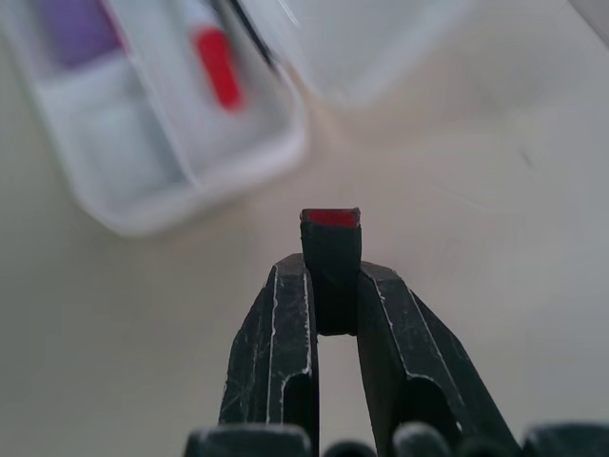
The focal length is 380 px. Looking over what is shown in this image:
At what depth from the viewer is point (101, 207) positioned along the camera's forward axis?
0.144m

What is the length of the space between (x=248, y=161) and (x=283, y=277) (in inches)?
3.01

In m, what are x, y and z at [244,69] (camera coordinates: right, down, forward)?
(-0.024, -0.066, 0.155)

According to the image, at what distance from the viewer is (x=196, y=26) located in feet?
0.492

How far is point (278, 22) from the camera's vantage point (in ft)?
0.517

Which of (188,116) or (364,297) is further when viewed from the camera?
(188,116)

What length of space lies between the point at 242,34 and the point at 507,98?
115 mm

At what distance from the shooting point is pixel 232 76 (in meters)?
0.147

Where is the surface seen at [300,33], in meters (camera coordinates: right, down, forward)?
(-0.001, -0.083, 0.156)

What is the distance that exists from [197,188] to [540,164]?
0.137 metres

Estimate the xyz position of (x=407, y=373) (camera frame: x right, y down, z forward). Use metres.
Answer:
(0.017, 0.023, 0.059)

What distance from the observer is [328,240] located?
88 millimetres

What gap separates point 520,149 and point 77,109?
0.183 m

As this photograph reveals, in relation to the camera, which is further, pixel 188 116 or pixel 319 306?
pixel 188 116

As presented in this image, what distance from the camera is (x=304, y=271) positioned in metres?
0.085

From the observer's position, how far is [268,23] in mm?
157

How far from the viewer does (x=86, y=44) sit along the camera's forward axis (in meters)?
0.156

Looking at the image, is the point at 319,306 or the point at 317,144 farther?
the point at 317,144

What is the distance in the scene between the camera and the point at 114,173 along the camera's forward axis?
0.480 ft

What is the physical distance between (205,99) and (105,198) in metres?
0.056

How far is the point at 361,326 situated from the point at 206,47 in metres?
0.124
